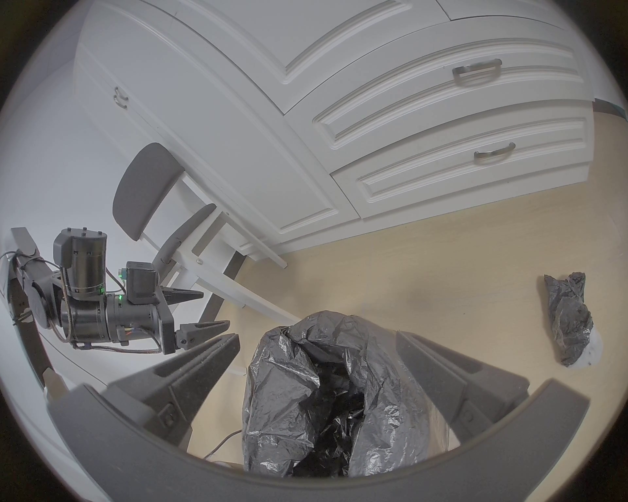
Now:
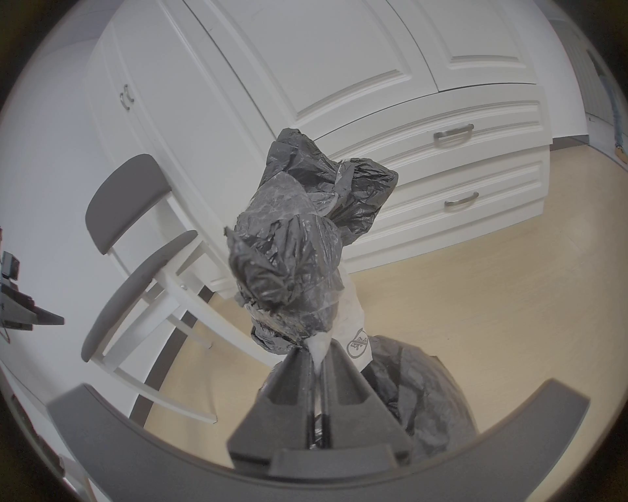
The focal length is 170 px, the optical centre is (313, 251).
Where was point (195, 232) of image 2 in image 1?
[213, 205]
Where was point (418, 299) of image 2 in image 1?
[441, 265]
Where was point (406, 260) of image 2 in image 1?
[432, 218]
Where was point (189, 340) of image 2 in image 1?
[226, 302]
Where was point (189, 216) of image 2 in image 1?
[207, 190]
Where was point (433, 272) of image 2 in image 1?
[461, 234]
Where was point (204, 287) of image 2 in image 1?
[236, 253]
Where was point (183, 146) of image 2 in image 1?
[184, 127]
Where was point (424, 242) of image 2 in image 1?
[453, 199]
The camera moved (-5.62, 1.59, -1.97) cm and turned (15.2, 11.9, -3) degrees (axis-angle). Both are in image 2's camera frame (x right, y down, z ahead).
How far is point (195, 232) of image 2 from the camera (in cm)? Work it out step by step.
Same point in image 1: (213, 205)
Lens distortion: too large to triangulate
Depth ≈ 48.7 cm
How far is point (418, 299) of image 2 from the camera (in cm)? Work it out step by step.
Same point in image 1: (441, 265)
Lens distortion: too large to triangulate
Depth ≈ 41.0 cm
